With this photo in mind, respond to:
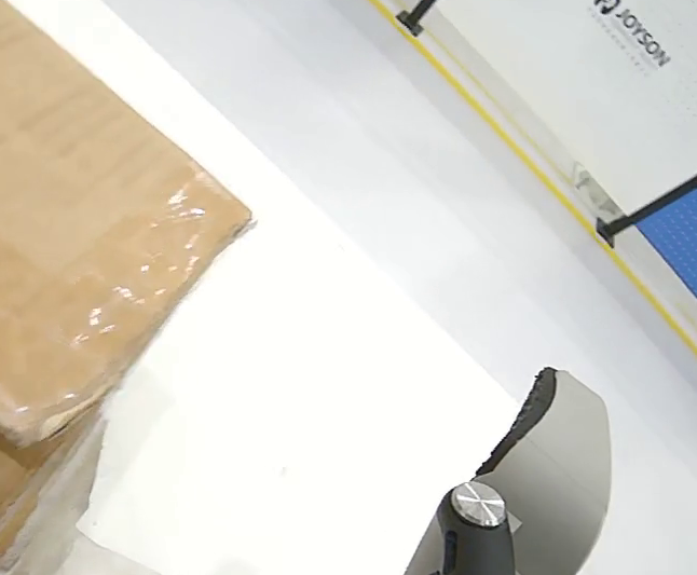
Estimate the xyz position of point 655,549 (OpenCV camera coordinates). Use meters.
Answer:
(1.054, 0.903, 1.834)

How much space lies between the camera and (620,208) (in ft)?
9.32

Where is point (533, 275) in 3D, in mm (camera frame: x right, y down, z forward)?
(682, -29, 2176)

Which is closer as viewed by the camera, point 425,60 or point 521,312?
point 521,312

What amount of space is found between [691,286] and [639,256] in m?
0.30

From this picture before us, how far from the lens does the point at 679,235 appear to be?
2815 mm

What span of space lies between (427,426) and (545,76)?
2570mm

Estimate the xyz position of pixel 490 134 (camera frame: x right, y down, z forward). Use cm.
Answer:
(59.3, -66.4, 256.4)

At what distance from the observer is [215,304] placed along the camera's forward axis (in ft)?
1.20

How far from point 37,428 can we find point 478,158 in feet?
7.87

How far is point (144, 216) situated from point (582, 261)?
2598 millimetres

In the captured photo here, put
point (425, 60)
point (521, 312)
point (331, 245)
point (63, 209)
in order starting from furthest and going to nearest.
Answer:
point (425, 60) > point (521, 312) > point (331, 245) > point (63, 209)

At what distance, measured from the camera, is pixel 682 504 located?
2.09 metres

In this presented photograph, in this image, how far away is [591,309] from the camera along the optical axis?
2.36m

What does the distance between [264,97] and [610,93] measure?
1.69m

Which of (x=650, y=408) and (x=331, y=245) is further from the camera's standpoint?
(x=650, y=408)

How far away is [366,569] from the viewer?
13.29 inches

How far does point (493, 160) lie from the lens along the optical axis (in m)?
2.46

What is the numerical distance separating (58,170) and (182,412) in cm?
19.2

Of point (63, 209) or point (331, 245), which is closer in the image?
point (63, 209)

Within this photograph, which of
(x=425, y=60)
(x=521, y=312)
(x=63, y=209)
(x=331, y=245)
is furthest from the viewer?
(x=425, y=60)

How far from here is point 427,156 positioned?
2.11 m

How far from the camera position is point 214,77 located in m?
1.59
